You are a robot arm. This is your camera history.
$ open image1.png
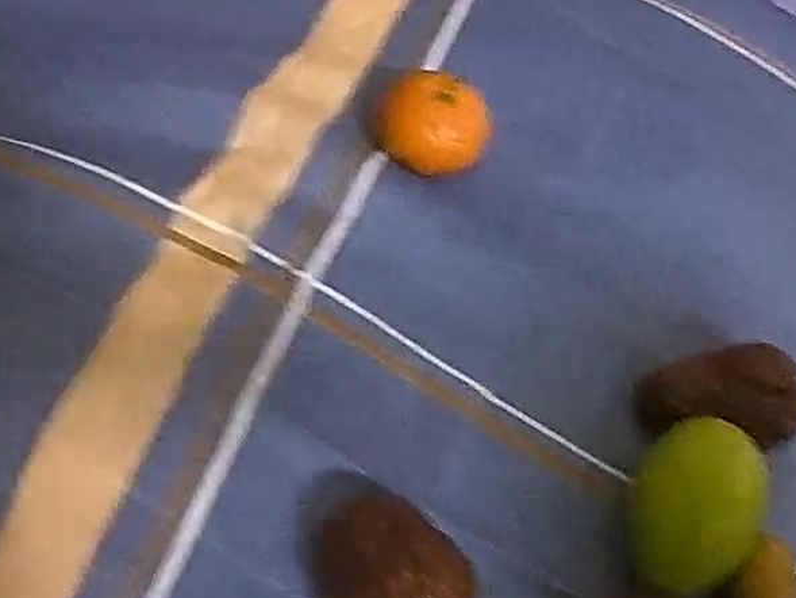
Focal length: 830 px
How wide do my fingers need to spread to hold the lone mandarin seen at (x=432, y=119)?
0.036 m.
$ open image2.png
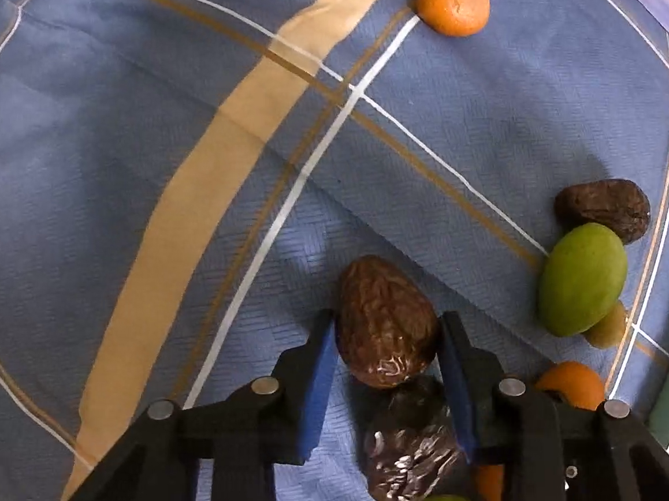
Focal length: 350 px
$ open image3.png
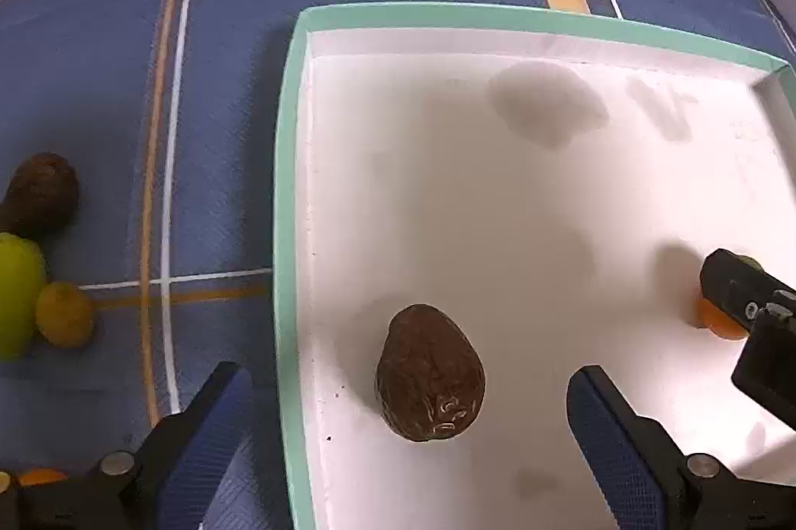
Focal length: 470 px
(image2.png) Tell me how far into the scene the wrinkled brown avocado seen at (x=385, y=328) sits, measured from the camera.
0.102 m.
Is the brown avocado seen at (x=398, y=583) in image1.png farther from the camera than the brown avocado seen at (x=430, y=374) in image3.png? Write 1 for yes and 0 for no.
1
